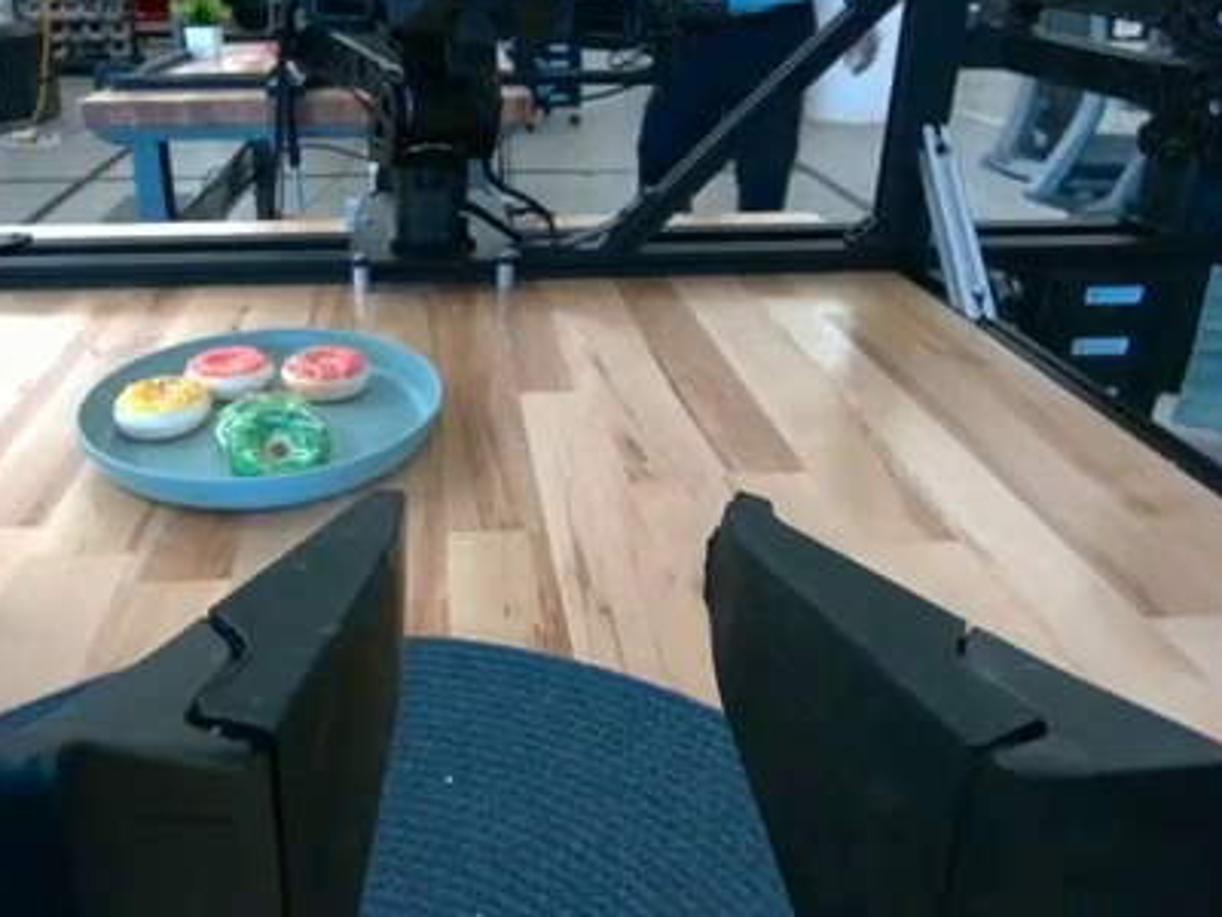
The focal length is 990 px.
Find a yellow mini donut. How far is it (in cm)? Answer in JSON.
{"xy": [160, 408], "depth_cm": 52.1}
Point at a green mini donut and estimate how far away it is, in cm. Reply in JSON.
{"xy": [276, 441], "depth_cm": 48.9}
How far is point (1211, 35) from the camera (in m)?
0.783
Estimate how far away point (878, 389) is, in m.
0.582
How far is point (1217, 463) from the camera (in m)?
0.485
